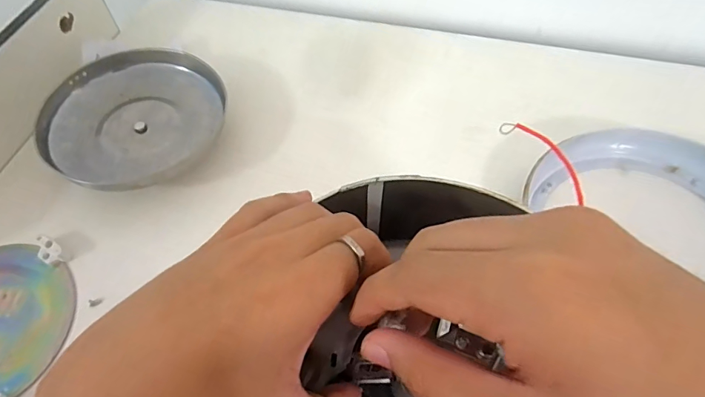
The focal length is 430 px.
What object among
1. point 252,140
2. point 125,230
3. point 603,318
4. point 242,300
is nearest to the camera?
point 603,318

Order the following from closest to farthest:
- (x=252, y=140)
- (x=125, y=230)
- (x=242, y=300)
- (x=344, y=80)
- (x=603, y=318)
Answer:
1. (x=603, y=318)
2. (x=242, y=300)
3. (x=125, y=230)
4. (x=252, y=140)
5. (x=344, y=80)

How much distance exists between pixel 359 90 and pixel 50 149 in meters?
0.34

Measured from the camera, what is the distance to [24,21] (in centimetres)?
44.4

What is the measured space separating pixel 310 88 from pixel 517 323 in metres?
0.45

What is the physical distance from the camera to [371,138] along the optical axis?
48.5 centimetres

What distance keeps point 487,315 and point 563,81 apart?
48.9 cm

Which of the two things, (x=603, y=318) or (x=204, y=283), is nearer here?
(x=603, y=318)

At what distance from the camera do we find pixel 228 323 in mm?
165

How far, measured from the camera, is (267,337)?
0.17 meters

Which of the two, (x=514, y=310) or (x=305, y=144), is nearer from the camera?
(x=514, y=310)

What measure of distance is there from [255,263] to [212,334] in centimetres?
3.5

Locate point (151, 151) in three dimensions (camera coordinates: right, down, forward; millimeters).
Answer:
(-209, -49, 433)

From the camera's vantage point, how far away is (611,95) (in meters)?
0.53

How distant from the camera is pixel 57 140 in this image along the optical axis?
0.42m

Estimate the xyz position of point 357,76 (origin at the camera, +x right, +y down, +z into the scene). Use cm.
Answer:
(0.4, -15.0, 53.8)

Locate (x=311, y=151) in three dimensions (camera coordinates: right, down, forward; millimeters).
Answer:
(-46, -51, 470)

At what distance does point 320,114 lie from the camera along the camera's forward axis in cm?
50.1

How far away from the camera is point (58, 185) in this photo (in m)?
0.43

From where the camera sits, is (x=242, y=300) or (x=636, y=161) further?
(x=636, y=161)

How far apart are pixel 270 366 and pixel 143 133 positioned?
0.36 m

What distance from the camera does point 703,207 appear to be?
1.384 feet

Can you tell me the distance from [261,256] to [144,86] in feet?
1.29
